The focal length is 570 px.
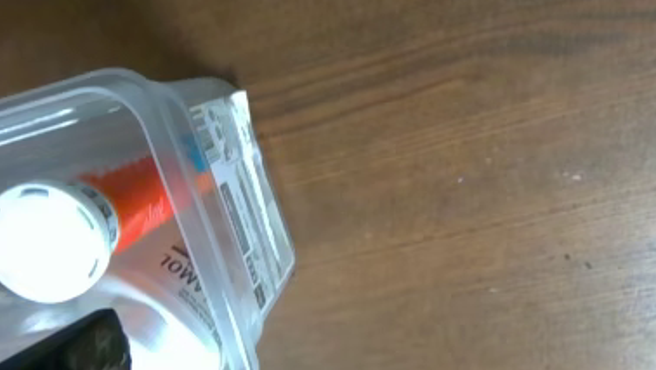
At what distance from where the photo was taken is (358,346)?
31.5 cm

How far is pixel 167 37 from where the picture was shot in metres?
0.291

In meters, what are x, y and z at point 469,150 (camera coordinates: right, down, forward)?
(0.069, -0.017, 0.270)

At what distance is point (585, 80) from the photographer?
0.248m

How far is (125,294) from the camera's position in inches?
8.48

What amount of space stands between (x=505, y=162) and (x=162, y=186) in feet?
0.518

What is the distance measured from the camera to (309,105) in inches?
11.14

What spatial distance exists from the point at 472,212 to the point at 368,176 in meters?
0.055

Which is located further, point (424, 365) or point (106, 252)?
point (424, 365)

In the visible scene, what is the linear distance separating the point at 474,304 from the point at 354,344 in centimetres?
6.9

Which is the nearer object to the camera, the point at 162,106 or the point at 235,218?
the point at 162,106

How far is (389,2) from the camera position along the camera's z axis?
260mm

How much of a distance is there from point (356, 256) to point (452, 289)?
0.052 metres

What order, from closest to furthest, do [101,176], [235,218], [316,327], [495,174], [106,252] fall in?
[106,252], [101,176], [235,218], [495,174], [316,327]

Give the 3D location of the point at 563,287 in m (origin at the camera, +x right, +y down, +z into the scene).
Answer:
(0.119, 0.052, 0.278)

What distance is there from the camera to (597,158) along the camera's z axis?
0.257 metres

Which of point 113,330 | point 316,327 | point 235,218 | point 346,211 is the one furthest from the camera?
point 316,327

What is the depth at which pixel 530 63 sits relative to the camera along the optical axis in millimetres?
252

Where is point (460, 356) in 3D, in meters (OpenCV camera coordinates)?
(0.071, 0.091, 0.302)

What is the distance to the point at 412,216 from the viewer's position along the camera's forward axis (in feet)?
0.940

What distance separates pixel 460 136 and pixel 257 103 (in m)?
0.103

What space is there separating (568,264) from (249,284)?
6.14 inches

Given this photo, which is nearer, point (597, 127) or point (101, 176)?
point (101, 176)
